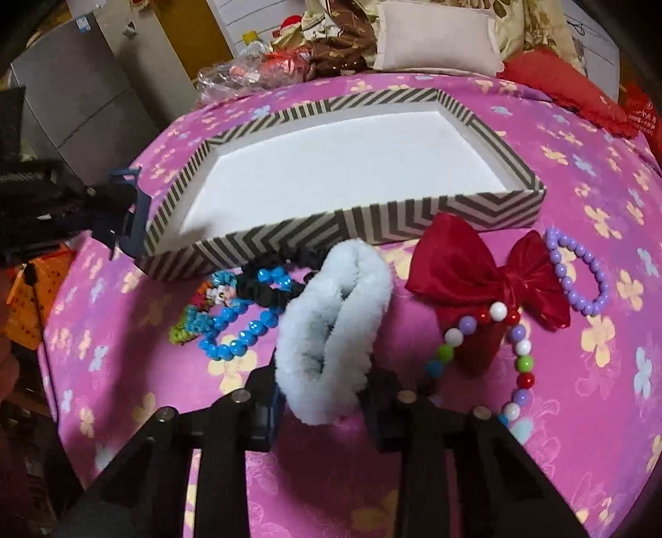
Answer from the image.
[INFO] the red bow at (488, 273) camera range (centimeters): 11
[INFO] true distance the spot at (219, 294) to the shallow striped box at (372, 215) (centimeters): 11
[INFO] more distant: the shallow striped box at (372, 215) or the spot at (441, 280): shallow striped box at (372, 215)
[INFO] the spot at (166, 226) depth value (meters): 0.22
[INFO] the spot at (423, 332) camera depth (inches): 5
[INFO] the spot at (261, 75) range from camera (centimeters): 62
